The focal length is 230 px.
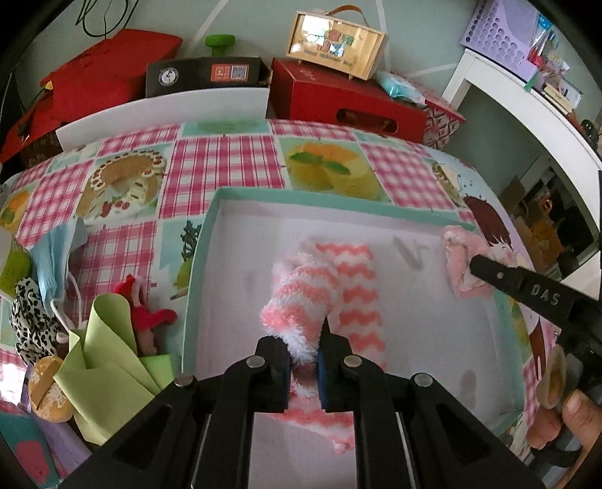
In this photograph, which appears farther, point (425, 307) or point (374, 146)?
point (374, 146)

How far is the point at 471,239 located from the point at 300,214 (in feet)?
0.534

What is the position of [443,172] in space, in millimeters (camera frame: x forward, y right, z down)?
(325, 248, -150)

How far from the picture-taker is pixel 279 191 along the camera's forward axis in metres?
0.175

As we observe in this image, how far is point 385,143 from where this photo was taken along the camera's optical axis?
0.320 m

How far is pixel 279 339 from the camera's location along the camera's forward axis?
0.088 meters

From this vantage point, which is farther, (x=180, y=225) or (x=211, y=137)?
(x=211, y=137)

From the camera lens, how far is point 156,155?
0.683 ft

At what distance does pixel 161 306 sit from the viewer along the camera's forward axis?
0.141 meters

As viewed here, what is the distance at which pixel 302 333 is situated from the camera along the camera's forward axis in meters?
0.085

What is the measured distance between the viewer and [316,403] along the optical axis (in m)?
0.117

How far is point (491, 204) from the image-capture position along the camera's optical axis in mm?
312

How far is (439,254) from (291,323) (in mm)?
204

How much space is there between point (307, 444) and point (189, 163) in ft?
0.896

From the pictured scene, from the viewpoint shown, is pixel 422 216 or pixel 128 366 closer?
pixel 128 366

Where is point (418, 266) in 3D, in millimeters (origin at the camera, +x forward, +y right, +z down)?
(203, 115, 7)

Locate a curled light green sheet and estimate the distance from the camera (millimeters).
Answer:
(109,345), 92 millimeters

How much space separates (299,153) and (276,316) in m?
0.219
